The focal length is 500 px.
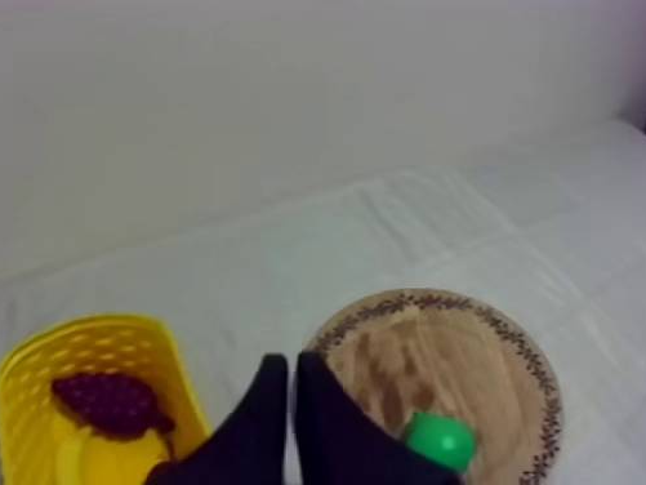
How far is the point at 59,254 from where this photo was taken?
0.636 m

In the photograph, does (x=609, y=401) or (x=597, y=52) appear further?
(x=597, y=52)

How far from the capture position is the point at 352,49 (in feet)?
2.214

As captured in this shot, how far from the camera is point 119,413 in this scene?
470 mm

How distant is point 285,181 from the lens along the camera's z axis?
0.756 m

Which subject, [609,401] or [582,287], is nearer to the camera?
[609,401]

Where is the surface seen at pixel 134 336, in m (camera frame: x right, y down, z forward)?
(-0.193, 0.097, 0.483)

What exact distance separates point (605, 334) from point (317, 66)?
0.543 metres

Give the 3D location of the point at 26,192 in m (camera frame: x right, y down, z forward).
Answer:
(-0.380, -0.065, 0.559)

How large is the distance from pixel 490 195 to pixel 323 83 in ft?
1.152

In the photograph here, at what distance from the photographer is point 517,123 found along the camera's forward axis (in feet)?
3.067

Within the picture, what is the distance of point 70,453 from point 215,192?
1.349 ft

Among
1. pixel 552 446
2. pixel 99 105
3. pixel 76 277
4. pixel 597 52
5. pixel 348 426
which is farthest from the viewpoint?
pixel 597 52

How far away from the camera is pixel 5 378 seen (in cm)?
39.5

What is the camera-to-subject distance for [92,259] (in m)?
0.671

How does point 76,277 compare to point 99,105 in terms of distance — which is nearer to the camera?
point 99,105

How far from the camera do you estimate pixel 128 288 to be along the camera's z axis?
65.5cm

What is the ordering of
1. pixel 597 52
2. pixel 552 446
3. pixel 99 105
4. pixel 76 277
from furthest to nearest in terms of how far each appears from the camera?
pixel 597 52, pixel 76 277, pixel 99 105, pixel 552 446

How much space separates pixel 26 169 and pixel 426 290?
0.545 m

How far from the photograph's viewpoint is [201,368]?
1.859ft

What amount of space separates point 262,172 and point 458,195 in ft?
1.091

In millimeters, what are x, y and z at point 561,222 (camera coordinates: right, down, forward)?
(403, -34, 773)

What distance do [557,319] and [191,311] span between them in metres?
0.491
